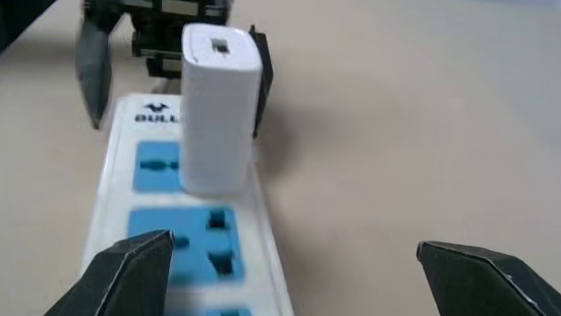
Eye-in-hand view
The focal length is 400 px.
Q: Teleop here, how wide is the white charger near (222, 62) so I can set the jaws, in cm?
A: 2.5 centimeters
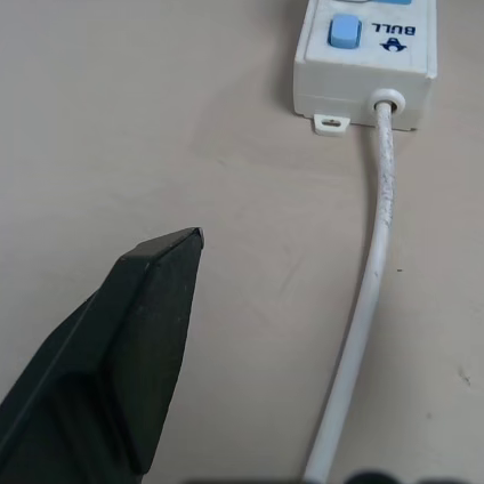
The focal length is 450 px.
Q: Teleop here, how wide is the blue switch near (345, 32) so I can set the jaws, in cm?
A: 1.2 centimeters
